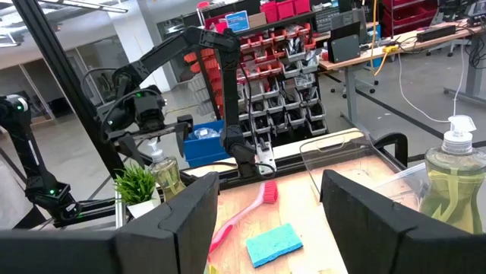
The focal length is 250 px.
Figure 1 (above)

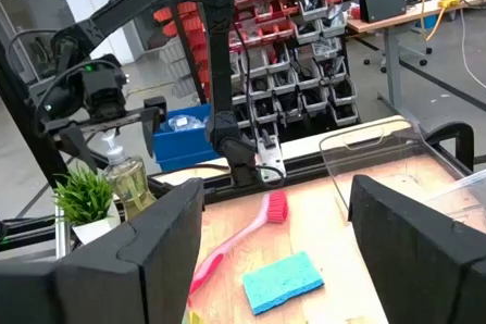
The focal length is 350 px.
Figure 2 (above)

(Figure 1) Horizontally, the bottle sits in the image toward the left.
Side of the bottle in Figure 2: left.
